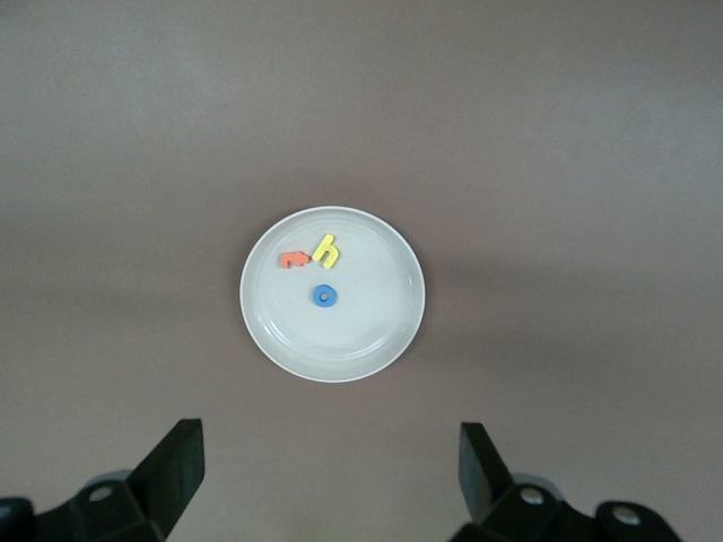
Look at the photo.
<question>For a straight-on approach to the plate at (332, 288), what lateral and vertical repositioning does the gripper need first? (Unit: metres) Reply in plain English.</question>
<answer>Adjust 0.021 m to the left and 0.004 m up.</answer>
<question>find the forward offset of the plate from the fingertips along the gripper's axis
(Unit: metres) Reply in plain English.</question>
<answer>0.329 m.</answer>
